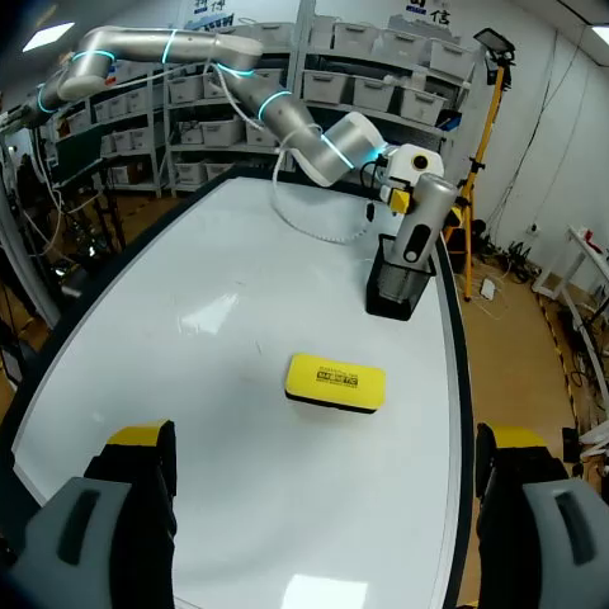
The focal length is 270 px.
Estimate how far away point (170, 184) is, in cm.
204.1
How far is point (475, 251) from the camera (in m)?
2.11
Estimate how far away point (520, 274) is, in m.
2.07
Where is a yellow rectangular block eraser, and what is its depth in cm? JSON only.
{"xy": [321, 381], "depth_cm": 28.6}
